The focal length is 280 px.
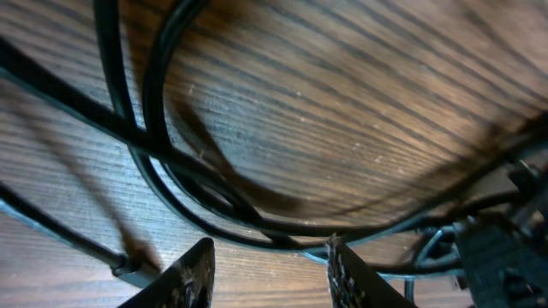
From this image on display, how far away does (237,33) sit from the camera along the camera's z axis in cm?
6.8

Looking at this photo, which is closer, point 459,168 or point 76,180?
point 76,180

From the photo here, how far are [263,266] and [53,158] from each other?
0.334ft

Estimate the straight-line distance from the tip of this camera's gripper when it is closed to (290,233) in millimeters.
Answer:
30

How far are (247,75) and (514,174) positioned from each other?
0.12 meters

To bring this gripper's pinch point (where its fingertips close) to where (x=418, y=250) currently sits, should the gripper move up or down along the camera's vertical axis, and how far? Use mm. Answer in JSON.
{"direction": "down", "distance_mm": 21}

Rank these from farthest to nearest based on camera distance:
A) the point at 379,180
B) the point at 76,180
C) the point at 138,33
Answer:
the point at 379,180, the point at 76,180, the point at 138,33

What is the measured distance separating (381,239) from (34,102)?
0.488 feet

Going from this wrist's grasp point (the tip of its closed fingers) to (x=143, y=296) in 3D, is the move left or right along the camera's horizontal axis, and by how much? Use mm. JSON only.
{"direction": "left", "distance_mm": 26}

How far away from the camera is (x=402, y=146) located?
102 millimetres

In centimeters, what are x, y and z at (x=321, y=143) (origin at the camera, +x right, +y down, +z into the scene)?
(1.6, -0.4, 9.5)

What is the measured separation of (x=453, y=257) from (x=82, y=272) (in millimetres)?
190

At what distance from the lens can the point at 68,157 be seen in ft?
0.27

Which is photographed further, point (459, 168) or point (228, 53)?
point (459, 168)

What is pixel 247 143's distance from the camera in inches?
3.56

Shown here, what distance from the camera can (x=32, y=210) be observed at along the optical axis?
94mm

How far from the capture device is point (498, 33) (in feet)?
0.26

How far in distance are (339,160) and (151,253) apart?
9.0 cm

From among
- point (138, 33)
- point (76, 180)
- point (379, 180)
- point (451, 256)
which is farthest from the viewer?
point (451, 256)

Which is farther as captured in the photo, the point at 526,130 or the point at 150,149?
the point at 526,130

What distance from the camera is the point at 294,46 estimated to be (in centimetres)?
7.2

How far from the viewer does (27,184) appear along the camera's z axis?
0.286 ft

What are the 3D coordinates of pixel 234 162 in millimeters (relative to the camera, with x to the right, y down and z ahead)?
(-14, 3, 95)

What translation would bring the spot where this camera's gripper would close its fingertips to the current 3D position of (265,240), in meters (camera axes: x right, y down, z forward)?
(-0.004, 0.006, 0.032)

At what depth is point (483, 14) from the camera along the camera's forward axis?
74mm

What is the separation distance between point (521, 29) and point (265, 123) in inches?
3.10

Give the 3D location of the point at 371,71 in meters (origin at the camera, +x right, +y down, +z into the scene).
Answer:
(0.028, -0.024, 0.080)
